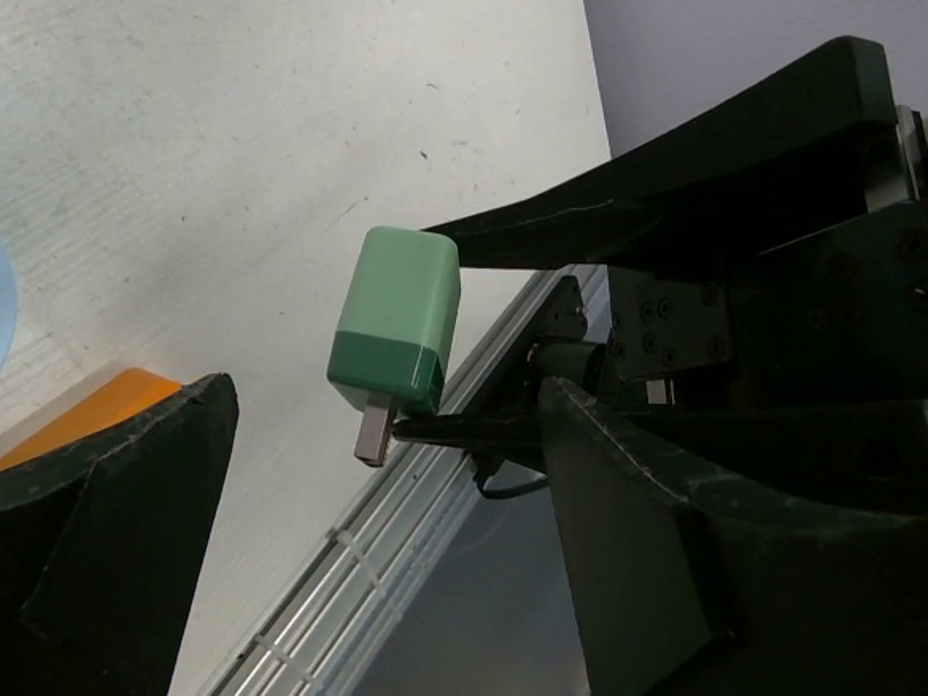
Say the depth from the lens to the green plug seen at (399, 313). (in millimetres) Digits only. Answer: 159
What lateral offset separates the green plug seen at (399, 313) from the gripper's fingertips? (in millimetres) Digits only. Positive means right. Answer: +3
